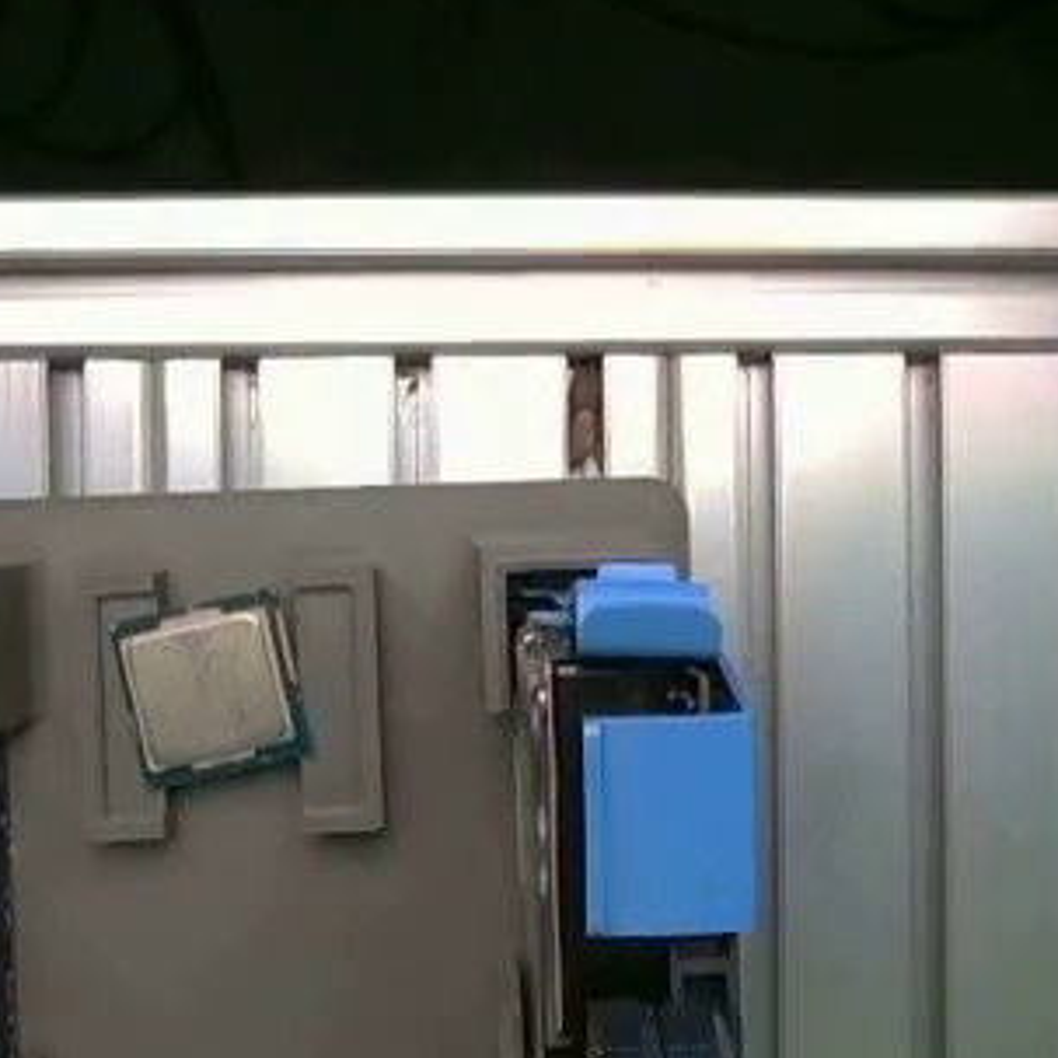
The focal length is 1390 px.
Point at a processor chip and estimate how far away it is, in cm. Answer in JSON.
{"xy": [207, 672], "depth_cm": 29.6}
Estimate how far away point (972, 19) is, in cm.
114.6
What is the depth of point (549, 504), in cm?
31.3
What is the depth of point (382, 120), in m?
1.128
